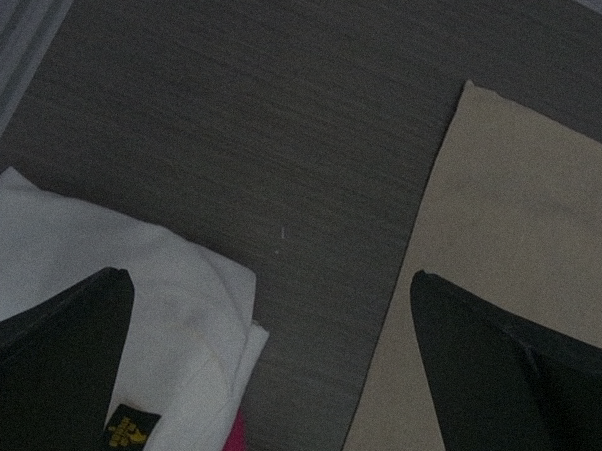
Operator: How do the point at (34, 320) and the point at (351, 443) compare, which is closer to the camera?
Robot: point at (34, 320)
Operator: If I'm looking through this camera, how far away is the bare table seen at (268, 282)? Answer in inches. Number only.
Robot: 16.3
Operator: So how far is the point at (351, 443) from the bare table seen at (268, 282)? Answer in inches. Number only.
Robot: 6.0
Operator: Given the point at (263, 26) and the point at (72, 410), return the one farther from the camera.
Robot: point at (263, 26)
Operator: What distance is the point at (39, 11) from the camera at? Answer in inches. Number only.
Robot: 16.9
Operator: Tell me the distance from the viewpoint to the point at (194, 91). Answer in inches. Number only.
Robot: 16.8
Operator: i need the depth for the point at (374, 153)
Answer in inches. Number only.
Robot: 18.0
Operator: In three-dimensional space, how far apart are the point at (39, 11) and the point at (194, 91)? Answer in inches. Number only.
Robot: 6.4
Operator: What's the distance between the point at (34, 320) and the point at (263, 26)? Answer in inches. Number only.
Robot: 16.2
